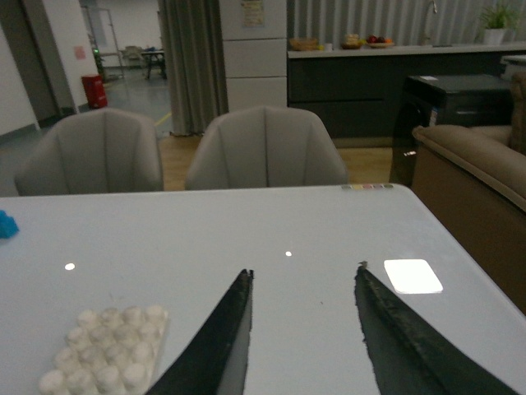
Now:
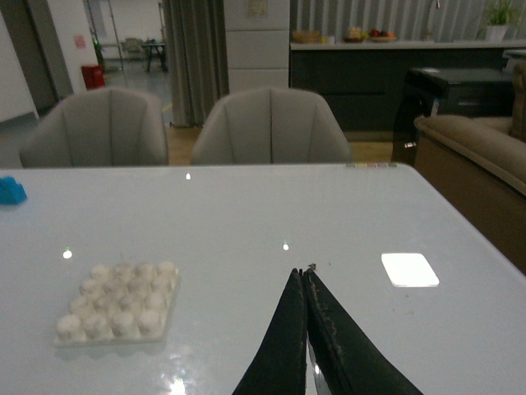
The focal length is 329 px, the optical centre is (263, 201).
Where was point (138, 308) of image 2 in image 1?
[124, 360]
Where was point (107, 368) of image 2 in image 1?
out of view
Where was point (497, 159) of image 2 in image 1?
[496, 173]
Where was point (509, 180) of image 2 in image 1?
[508, 195]
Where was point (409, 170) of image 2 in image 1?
[405, 192]
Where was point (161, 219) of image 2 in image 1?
[153, 251]
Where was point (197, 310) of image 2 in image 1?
hidden
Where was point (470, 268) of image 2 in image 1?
[465, 305]
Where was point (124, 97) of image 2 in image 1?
[118, 120]
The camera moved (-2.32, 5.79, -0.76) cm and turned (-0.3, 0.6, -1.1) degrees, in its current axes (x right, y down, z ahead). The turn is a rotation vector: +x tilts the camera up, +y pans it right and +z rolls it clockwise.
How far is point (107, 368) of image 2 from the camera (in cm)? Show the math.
In image 1: out of view, so can't triangulate
Estimated depth: about 37.0 cm
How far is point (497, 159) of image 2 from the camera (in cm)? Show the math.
In image 1: (496, 173)
Lens distortion: small
With the camera's turn undone = (496, 173) rotated by (0.3, -0.6, 1.1) degrees = (491, 176)
Shift in y = 176 - 159 = 17 px
Pixels from centre = 176 - 201 = -25 px
Depth = (focal length * move down - pixels from centre * move ahead) / shift = (329 * 5.79 - (-25) * (-0.76)) / 17 = (1904.91 - 19) / 17 = 1885.91 / 17 = 110.9 cm
